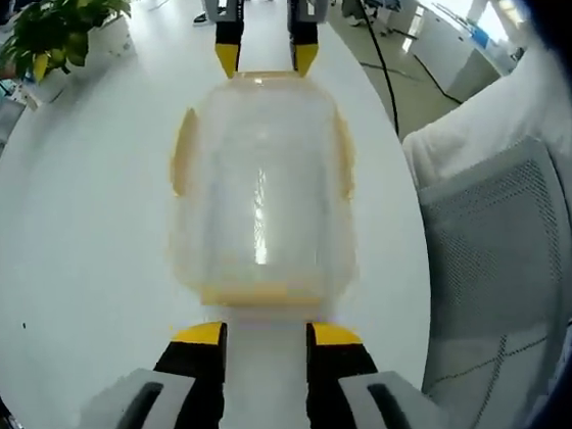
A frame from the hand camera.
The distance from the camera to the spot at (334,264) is 0.19 metres.
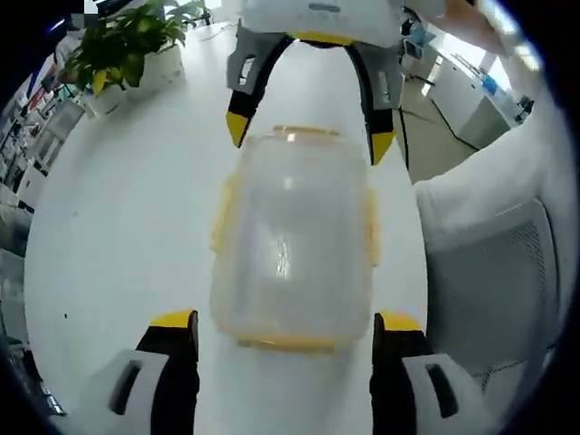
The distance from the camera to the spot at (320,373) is 0.15 metres.
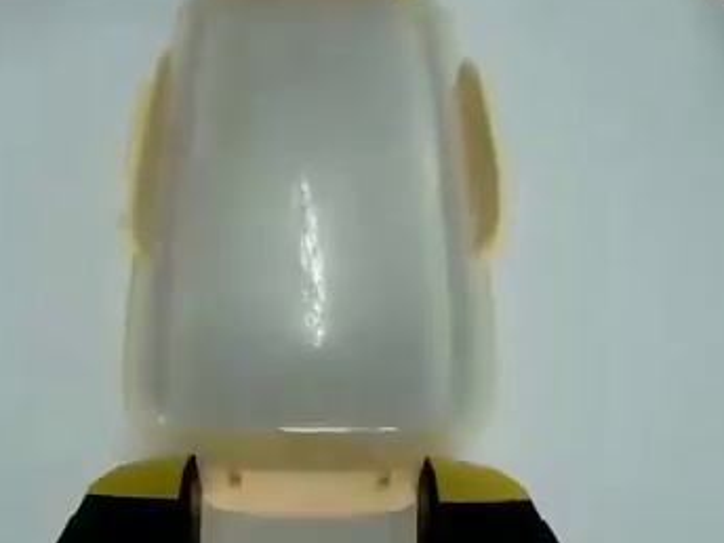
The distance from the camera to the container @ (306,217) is 0.14 metres.
